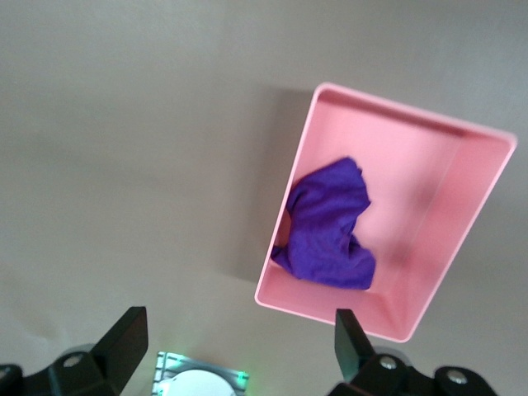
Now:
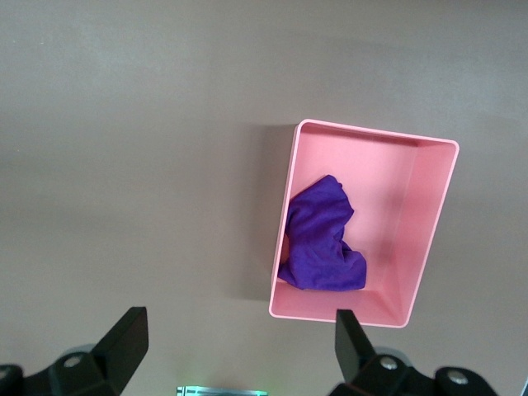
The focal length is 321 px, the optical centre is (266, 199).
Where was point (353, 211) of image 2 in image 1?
[369, 203]
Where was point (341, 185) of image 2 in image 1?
[360, 170]
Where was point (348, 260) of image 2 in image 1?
[354, 257]
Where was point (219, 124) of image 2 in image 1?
[229, 80]
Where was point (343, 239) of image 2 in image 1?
[353, 232]
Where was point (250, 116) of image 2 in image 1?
[266, 75]
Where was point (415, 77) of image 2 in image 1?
[477, 49]
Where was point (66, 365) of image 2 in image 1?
on the gripper
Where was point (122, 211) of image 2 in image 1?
[117, 164]
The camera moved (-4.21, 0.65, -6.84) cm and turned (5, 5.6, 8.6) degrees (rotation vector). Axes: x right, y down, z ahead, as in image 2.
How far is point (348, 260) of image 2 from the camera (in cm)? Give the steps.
In image 1: (354, 257)
Lens distortion: small
Corrected for the turn = (354, 257) rotated by (-5, -5.6, -8.6) degrees = (332, 273)
Disparity in x = 332 − 348 = -16 px
Pixels from centre = 332 − 266 = 66 px
Depth = (focal length × move right − pixels from centre × move ahead) / disparity = (321 × (-4.21) − 66 × (-6.84)) / (-16) = (-1351.41 − (-451.44)) / (-16) = -899.97 / (-16) = 56.2 cm
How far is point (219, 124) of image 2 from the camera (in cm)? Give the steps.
In image 1: (229, 80)
Lens distortion: small
Corrected for the turn = (229, 80) rotated by (-5, -5.6, -8.6) degrees = (183, 118)
Disparity in x = 183 − 219 = -36 px
Pixels from centre = 183 − 266 = -83 px
Depth = (focal length × move right − pixels from centre × move ahead) / disparity = (321 × (-4.21) − (-83) × (-6.84)) / (-36) = (-1351.41 − 567.72) / (-36) = -1919.13 / (-36) = 53.3 cm
